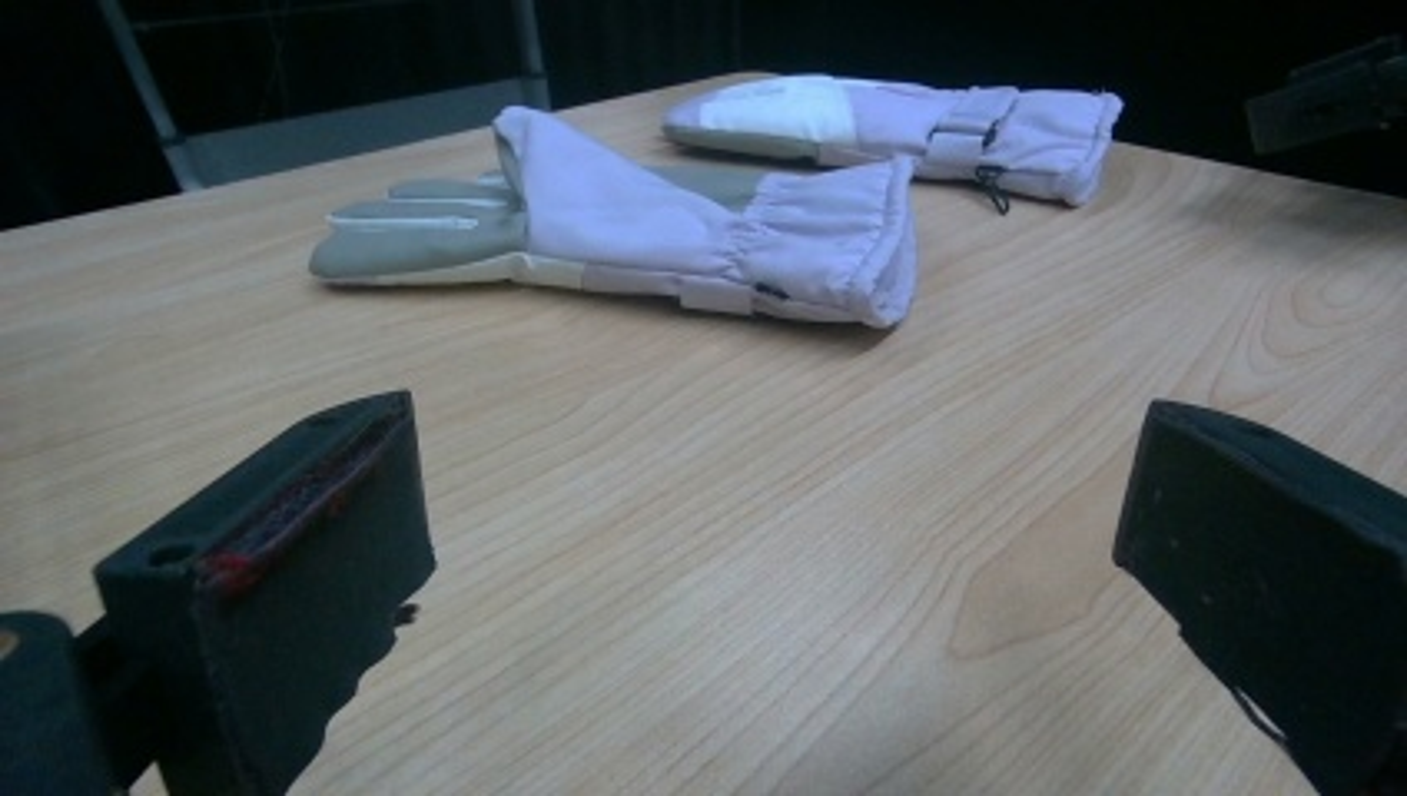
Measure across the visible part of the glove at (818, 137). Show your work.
Physical size ≈ 23.4 cm
Edge pixels: (664, 129), (1101, 154)
Size in pixels = √((1101 − 664)² + (154 − 129)²) = 438 px
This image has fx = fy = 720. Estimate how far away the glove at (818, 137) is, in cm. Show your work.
Depth = focal length × physical size / size in pixels = 720 × 23.4 / 438 = 38.5 cm
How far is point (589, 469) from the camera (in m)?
0.202
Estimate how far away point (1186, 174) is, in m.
0.379
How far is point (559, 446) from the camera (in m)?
0.211
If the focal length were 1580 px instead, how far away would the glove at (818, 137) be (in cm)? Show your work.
Depth = focal length × physical size / size in pixels = 1580 × 23.4 / 438 = 84.4 cm
